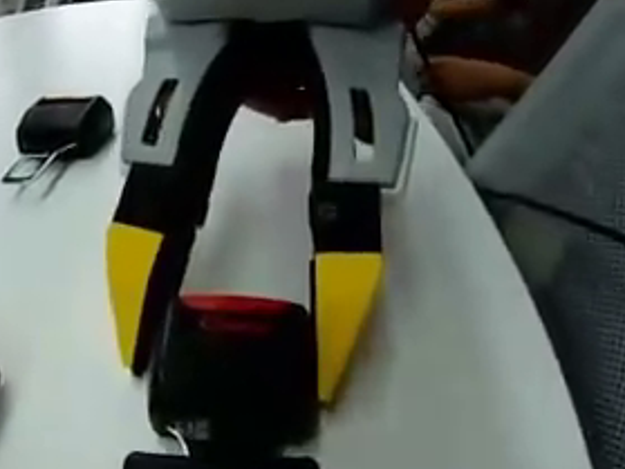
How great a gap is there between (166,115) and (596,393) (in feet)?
0.703

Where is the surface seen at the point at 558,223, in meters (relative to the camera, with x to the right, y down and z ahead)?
(0.137, -0.014, 0.241)

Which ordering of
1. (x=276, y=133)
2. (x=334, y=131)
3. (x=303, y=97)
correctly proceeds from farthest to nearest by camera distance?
1. (x=276, y=133)
2. (x=303, y=97)
3. (x=334, y=131)

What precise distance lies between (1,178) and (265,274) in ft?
0.550

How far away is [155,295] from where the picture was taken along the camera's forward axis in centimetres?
14.8

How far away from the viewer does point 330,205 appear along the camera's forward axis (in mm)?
146

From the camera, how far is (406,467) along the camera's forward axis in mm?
138

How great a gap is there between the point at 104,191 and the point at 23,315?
8.6 centimetres

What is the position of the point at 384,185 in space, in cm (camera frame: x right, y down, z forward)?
(2.3, -1.6, 14.9)

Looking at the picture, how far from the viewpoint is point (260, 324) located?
0.136 m

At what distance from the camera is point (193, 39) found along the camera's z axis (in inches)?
6.33

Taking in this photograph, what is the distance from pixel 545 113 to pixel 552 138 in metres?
0.020

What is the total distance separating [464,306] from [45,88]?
345 mm

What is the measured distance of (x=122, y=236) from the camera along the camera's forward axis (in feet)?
0.483

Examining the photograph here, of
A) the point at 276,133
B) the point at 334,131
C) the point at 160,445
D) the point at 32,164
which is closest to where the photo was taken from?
the point at 160,445

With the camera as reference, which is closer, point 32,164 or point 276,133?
point 32,164

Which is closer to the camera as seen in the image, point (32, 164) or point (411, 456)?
point (411, 456)

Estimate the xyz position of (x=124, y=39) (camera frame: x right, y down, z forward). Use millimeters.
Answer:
(-182, -219, 452)

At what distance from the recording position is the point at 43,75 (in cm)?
36.3

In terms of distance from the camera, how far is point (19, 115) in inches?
11.61

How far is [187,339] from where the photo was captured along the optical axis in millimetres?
129

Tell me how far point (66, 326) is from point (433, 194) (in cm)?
20.5

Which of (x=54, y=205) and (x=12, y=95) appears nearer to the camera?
(x=54, y=205)
